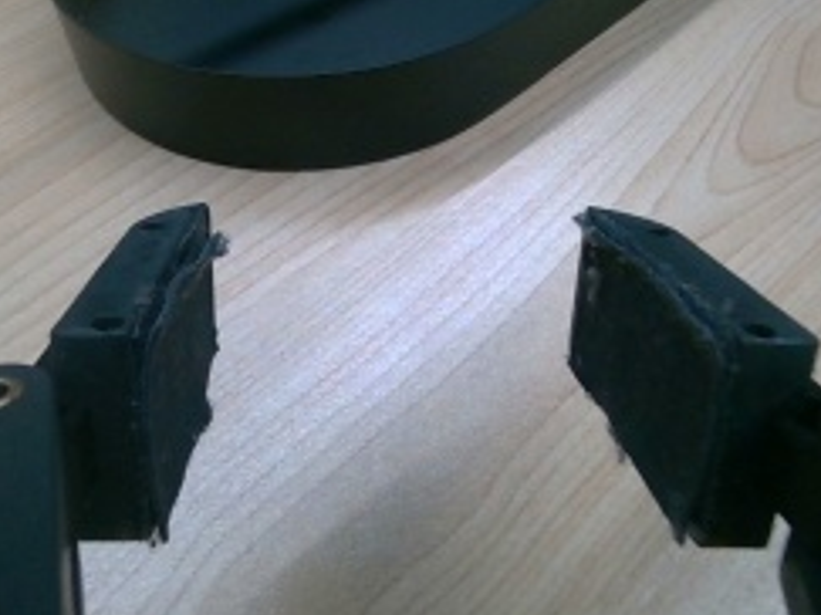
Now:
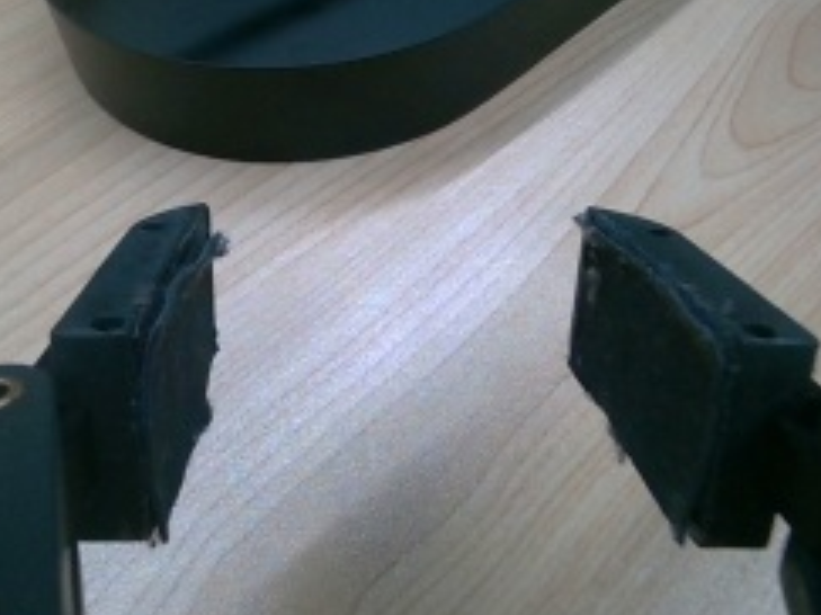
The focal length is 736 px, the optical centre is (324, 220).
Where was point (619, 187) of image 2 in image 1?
[626, 201]
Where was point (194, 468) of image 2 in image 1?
[197, 475]
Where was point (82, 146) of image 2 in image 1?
[88, 151]
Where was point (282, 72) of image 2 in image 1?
[291, 81]
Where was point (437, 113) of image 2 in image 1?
[445, 123]
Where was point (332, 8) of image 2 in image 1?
[340, 16]
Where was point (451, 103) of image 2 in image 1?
[458, 113]
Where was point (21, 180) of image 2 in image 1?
[27, 184]
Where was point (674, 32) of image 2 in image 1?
[681, 46]
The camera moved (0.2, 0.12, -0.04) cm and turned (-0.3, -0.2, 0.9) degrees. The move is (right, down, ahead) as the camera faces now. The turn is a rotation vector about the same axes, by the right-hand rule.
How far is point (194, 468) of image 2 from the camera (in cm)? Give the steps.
Match in image 1: (197, 475)
Lens distortion: small
Corrected for the turn = (197, 475) rotated by (0.3, 0.2, -0.9) degrees = (204, 472)
Parallax in x = 204 - 194 = 10 px
Pixels from centre = 204 - 324 = -120 px
Depth = (focal length * move right - pixels from centre * move ahead) / parallax = (736 * 0.2 - (-120) * (-0.04)) / 10 = (147.2 - 4.8) / 10 = 142.4 / 10 = 14.2 cm
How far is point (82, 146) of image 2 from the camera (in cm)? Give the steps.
Match in image 1: (88, 151)
Lens distortion: small
Corrected for the turn = (88, 151) rotated by (0.3, 0.2, -0.9) degrees = (90, 151)
Parallax in x = 90 - 82 = 8 px, too small to triangulate
Depth ≈ 19.7 cm
